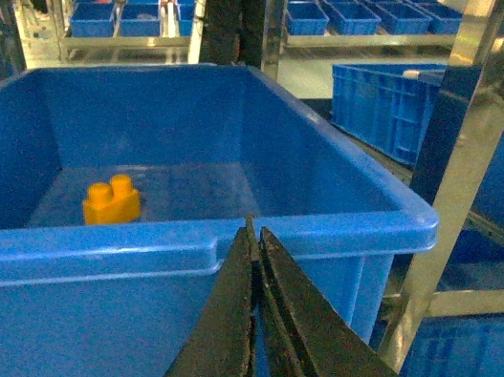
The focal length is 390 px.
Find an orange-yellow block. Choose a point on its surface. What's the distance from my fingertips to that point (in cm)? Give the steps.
Where the fingertips would meet: pixel (251, 243), depth ≈ 10.0 cm
Orange-yellow block: pixel (111, 204), depth ≈ 46.1 cm
Forward = object depth − fingertip depth = 46.1 − 10.0 = 36.1 cm
Right of the fingertips ≈ -13.5 cm
Down from the fingertips ≈ 3.5 cm
Distance = √(forward² + right² + down²) = √(36.1² + (-13.5)² + 3.5²) = 38.7 cm
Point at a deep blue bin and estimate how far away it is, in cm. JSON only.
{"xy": [48, 296], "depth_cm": 17.7}
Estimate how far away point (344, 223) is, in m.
0.185
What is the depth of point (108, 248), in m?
0.163
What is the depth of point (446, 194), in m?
0.326
